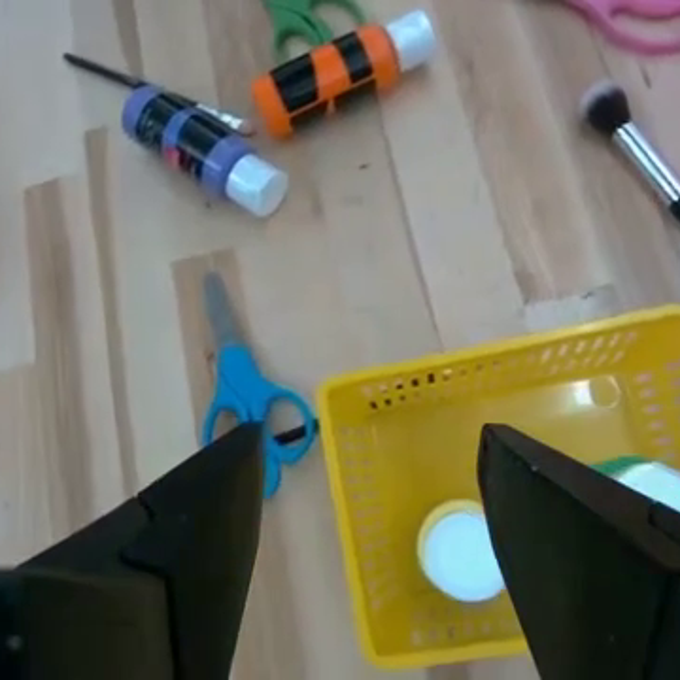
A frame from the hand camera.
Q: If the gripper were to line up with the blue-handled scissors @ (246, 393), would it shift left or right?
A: left
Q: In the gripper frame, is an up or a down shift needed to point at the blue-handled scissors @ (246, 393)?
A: down
